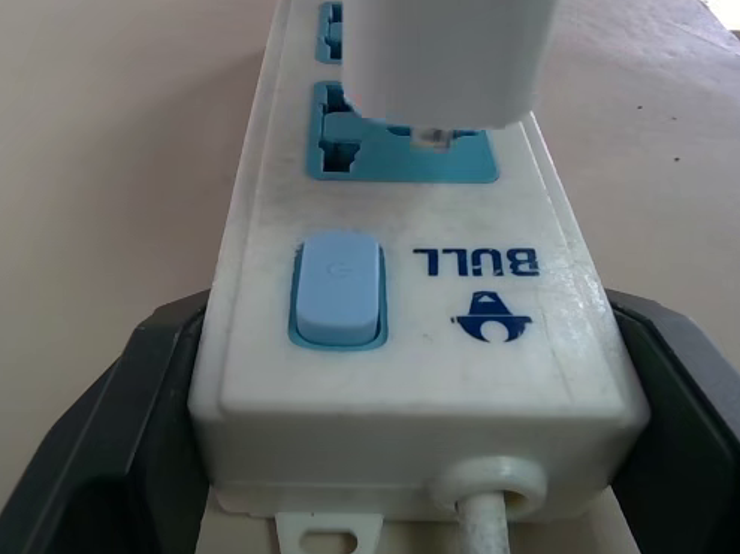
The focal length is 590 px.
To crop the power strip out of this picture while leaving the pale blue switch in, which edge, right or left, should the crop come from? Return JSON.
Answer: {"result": "right"}
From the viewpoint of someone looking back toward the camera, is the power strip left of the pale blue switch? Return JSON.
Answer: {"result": "yes"}
